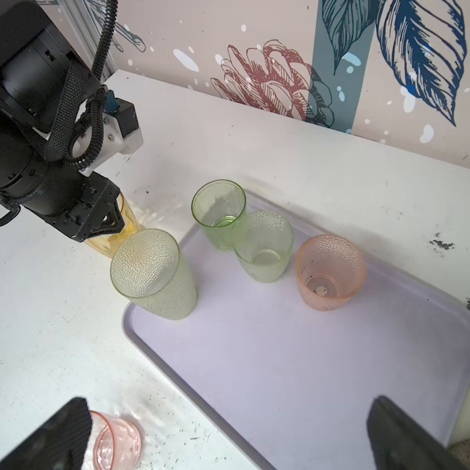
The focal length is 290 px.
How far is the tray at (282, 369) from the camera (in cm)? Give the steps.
Actual size: about 28.2 cm
Edge pixels: (225, 433), (388, 264)
Apparent size = sqrt((388 - 225)^2 + (433 - 264)^2) = 235 px
Distance from the camera = focal length * actual size / apparent size = 290 * 28.2 / 235 = 34.8 cm
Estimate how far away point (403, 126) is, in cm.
45.7
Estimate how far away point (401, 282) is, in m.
0.364
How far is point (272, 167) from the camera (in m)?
0.491
